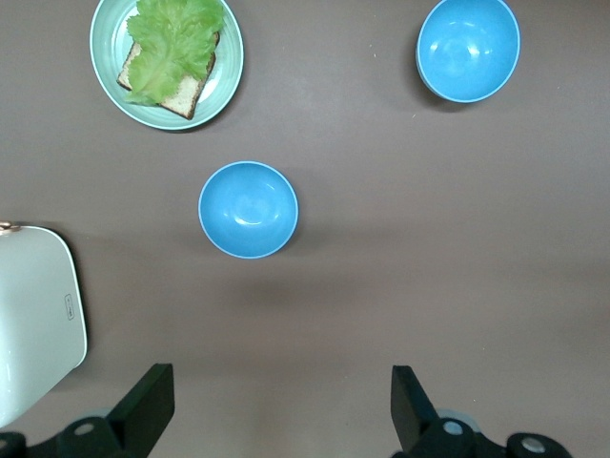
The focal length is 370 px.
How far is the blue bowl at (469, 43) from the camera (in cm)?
47.5
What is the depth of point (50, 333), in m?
0.485
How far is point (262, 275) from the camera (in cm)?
57.6
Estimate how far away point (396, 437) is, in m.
0.646
